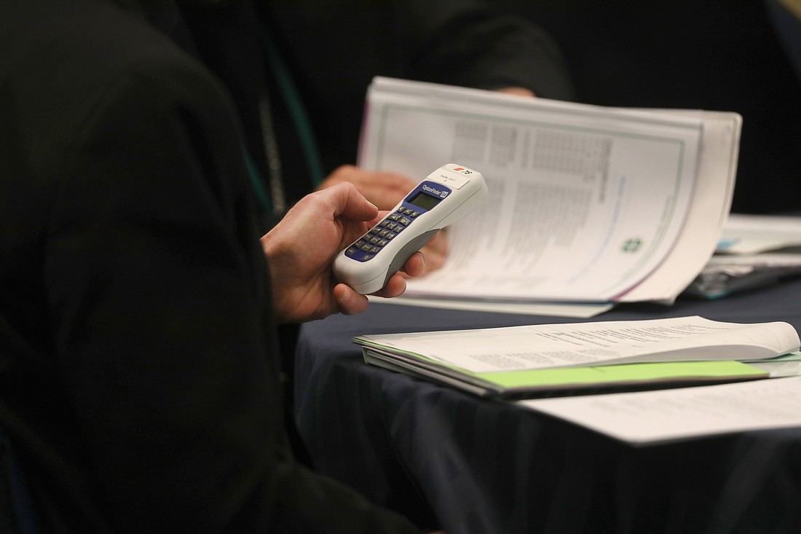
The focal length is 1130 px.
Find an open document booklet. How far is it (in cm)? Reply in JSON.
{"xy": [561, 190], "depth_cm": 92.6}
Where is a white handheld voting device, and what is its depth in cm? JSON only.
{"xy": [409, 226], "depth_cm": 74.5}
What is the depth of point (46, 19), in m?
0.60
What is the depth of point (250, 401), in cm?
59.5
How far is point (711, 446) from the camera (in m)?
0.59
